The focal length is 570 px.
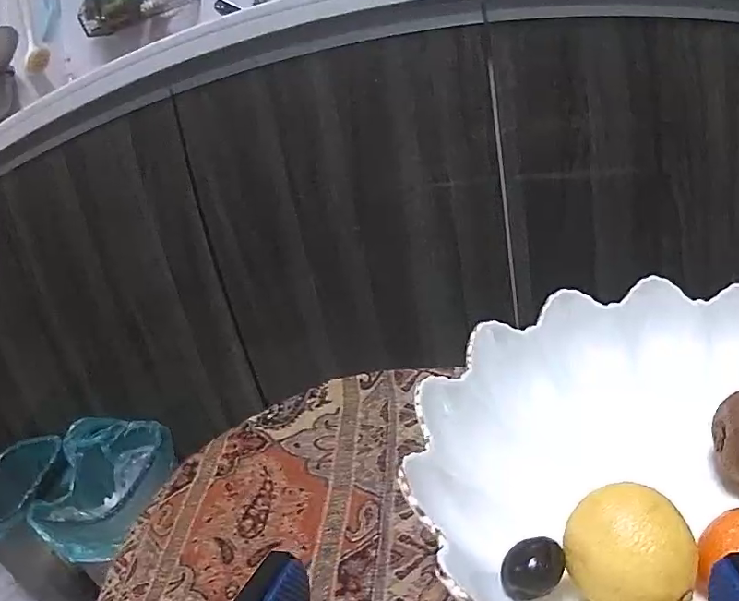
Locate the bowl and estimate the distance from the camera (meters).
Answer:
[700,349], 0.319 meters

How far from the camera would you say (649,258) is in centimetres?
67.5

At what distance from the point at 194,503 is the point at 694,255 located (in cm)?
65.4

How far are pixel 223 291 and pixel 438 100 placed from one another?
1.280 ft

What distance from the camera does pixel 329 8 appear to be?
0.60 meters

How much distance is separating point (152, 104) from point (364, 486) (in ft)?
1.99

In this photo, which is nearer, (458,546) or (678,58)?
(458,546)

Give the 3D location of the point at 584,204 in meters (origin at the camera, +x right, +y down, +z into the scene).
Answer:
(0.259, -0.126, 0.665)

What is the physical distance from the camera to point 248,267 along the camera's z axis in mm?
781

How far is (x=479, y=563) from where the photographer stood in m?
0.21

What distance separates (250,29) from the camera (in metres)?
0.62

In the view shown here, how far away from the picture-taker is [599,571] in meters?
0.19

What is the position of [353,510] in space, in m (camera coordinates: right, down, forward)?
(-0.012, 0.119, 0.313)

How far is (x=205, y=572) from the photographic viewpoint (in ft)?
0.95

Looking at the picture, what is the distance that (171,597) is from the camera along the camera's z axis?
277mm

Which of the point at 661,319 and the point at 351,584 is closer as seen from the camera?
the point at 351,584

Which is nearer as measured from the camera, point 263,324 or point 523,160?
point 523,160

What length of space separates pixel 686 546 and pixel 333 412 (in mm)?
273
